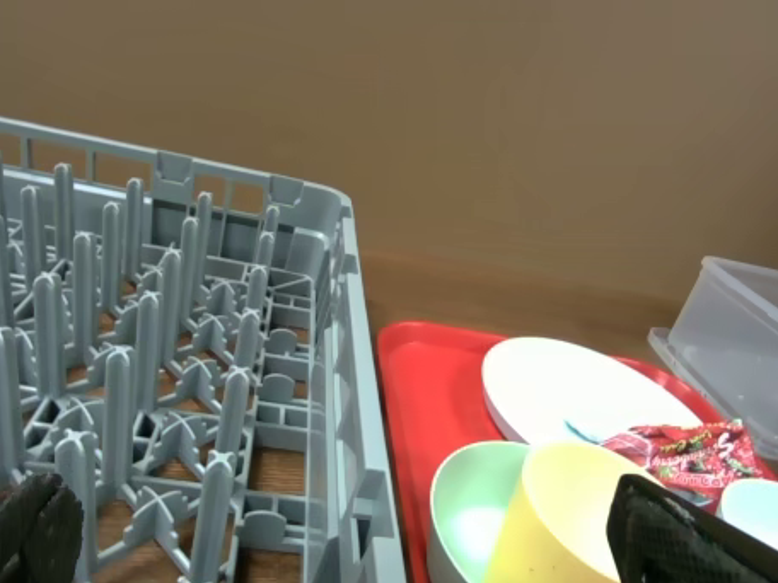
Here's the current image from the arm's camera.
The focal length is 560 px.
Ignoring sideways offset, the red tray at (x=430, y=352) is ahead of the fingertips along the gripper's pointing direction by 13 inches.
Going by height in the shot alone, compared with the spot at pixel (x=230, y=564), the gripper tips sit higher.
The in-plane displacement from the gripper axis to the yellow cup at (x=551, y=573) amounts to 3 inches to the right and 5 inches down.
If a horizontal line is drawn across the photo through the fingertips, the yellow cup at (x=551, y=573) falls below it.
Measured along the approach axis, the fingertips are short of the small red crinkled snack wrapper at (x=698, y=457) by 9 inches.
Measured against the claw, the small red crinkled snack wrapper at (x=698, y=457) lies right.
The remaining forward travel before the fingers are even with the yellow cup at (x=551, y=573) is 3 inches.
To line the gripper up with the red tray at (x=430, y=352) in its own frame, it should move 3 inches to the right and 7 inches down.
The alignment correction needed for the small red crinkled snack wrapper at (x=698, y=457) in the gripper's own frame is 9 inches to the right and 7 inches down.
